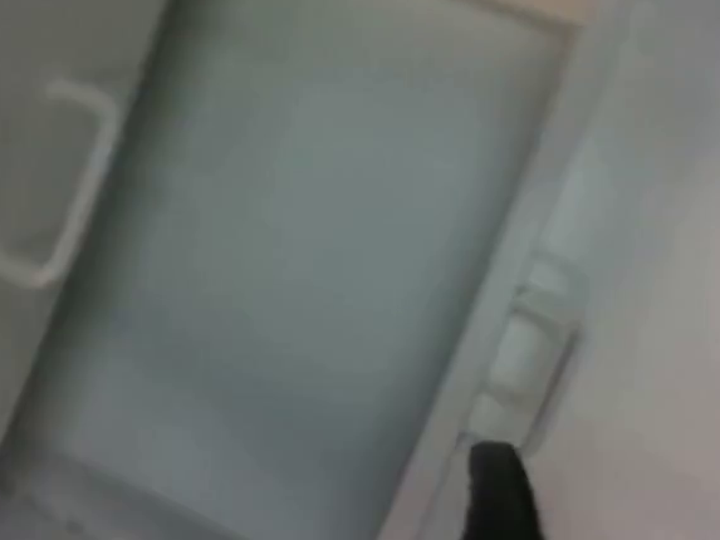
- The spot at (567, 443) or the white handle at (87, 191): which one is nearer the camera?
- the white handle at (87, 191)
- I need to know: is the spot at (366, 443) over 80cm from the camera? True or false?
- false
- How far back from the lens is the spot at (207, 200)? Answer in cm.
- about 38.3cm
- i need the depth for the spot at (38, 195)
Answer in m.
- about 0.272m
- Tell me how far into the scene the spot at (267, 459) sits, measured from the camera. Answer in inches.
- about 14.2in
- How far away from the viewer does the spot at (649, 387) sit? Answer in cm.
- about 31.2cm
